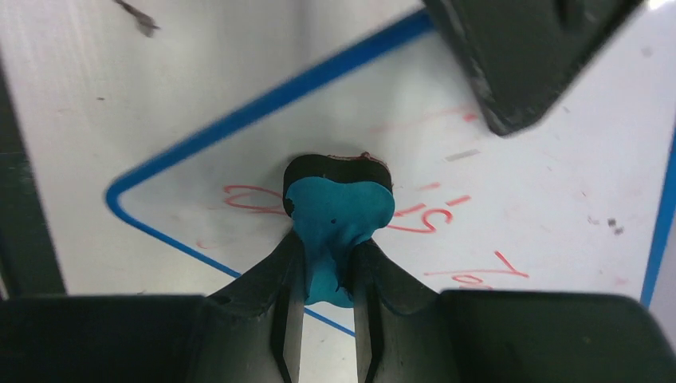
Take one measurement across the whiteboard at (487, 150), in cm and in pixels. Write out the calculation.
Actual span ~ 21.6 cm
Edge pixels: (186, 139), (667, 158)
Span in the image = sqrt((667 - 186)**2 + (158 - 139)**2) = 481 px
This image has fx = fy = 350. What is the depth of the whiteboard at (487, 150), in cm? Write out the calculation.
Depth = focal length * actual span / span in the image = 350 * 21.6 / 481 = 15.7 cm
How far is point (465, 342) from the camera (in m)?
0.034
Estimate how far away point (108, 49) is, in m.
0.169
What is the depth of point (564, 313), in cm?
3.3
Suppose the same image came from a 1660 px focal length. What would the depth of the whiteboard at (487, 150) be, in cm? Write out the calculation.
Depth = focal length * actual span / span in the image = 1660 * 21.6 / 481 = 74.5 cm
